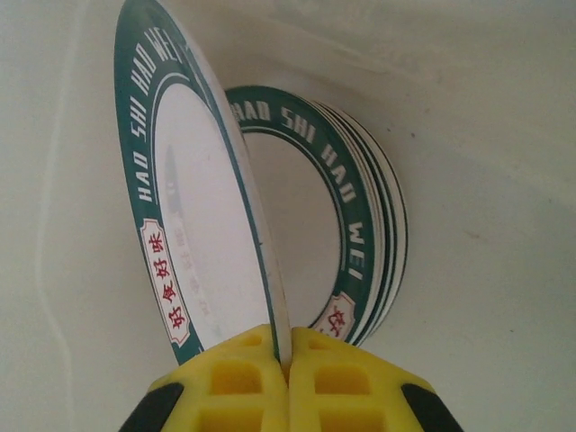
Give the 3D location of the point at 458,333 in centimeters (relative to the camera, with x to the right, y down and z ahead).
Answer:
(9.2, 6.7, 19.3)

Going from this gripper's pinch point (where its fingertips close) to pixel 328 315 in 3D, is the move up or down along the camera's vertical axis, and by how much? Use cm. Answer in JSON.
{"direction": "down", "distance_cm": 2.0}

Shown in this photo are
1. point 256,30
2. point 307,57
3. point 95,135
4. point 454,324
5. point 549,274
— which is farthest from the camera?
point 256,30

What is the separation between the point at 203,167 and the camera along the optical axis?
0.151 m

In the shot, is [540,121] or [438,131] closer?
[540,121]

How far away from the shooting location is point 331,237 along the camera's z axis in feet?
0.626

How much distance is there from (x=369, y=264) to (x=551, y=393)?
0.110 metres

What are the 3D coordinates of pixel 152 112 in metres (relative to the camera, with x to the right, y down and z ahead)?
(-0.064, -0.046, 0.160)

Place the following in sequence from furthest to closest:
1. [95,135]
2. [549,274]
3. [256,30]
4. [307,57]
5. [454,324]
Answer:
[256,30] → [307,57] → [95,135] → [454,324] → [549,274]

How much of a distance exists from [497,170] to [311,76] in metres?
0.136

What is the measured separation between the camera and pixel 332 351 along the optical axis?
7.6cm

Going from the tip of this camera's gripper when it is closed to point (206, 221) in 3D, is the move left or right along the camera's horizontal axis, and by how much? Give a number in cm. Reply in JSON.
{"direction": "left", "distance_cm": 4.0}

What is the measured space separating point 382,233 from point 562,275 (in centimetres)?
8.6

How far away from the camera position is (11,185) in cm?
20.0

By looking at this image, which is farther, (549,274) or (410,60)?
(410,60)

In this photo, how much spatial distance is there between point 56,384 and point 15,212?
10.2 cm

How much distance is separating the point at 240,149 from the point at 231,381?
0.048 metres

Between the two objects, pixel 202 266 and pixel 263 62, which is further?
pixel 263 62

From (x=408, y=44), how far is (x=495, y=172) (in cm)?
9.0

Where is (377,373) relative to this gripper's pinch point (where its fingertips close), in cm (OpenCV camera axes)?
(1.6, -0.4, -2.6)

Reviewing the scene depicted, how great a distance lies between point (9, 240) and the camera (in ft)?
0.697

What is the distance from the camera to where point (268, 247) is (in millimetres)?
75

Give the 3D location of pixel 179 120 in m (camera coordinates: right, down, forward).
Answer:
(-0.048, -0.040, 0.150)

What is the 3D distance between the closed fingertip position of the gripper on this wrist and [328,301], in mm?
100

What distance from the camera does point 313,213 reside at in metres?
0.200

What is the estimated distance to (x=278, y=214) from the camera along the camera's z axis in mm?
220

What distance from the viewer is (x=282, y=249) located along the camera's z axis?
0.218 meters
